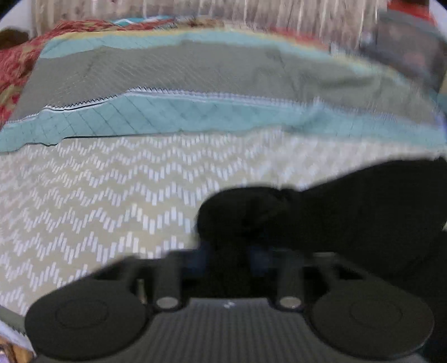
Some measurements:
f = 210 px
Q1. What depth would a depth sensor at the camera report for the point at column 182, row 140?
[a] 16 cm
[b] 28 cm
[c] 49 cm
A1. [b]

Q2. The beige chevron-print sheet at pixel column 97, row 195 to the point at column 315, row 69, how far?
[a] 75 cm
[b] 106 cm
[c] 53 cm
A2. [c]

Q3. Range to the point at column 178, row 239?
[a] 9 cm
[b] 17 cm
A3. [b]

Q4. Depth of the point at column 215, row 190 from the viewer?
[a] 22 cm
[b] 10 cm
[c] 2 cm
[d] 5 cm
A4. [a]

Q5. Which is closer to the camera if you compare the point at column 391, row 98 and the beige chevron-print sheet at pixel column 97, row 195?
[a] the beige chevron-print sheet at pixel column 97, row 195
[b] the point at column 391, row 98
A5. [a]

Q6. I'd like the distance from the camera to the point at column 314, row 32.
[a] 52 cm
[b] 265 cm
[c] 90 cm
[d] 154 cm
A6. [c]

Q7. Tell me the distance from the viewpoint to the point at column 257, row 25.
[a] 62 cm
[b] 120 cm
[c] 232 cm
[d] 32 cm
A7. [a]

